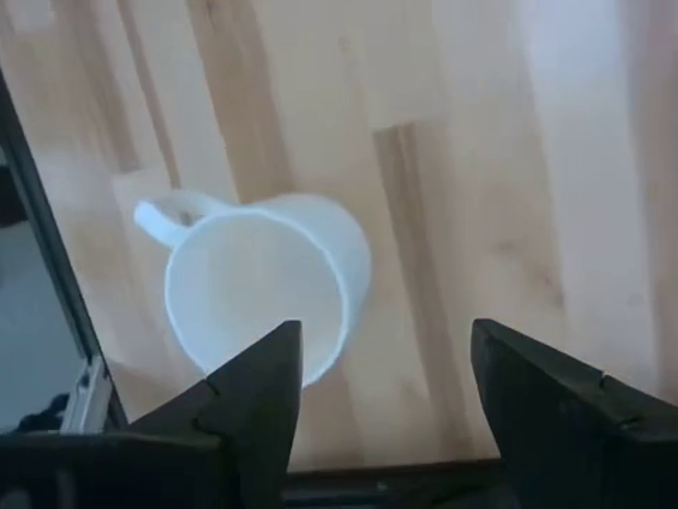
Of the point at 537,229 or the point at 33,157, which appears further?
the point at 33,157

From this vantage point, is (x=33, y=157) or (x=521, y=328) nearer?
(x=521, y=328)

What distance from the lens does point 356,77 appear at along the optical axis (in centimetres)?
25.9

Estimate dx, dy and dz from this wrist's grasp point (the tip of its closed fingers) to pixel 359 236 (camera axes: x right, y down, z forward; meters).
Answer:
(0.001, -0.030, 0.165)

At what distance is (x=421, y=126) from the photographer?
257 mm

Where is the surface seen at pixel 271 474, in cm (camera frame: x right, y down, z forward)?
(-1.2, 3.9, 8.0)

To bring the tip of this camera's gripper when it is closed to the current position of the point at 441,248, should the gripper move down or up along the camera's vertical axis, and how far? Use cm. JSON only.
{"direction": "up", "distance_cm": 2.3}

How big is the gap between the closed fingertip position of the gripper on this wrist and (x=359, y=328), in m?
0.19

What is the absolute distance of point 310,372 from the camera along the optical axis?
0.21m

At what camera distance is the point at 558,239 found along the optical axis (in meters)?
0.26

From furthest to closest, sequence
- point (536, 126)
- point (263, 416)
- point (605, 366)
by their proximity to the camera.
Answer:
point (605, 366), point (536, 126), point (263, 416)

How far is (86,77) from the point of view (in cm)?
29.5

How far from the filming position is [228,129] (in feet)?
0.93

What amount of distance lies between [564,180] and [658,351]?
4.44 inches

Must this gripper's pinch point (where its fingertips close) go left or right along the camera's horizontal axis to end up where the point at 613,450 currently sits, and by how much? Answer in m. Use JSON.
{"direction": "right", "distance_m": 0.024}

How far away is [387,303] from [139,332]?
0.18 metres

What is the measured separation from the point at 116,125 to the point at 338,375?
220mm

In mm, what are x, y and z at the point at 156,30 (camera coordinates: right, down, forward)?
(-111, -136, 277)

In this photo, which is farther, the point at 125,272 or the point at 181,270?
the point at 125,272

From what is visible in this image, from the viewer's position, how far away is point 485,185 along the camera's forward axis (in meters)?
0.26

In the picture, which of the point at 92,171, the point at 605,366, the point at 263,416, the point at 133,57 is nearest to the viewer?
the point at 263,416

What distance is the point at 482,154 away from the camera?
9.98 inches

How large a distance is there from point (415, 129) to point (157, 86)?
6.42 inches

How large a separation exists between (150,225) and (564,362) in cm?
19.5

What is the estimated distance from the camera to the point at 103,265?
0.33 m

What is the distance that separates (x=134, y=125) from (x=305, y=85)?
11.7 cm

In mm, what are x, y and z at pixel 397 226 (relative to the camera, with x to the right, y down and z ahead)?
(35, -16, 274)
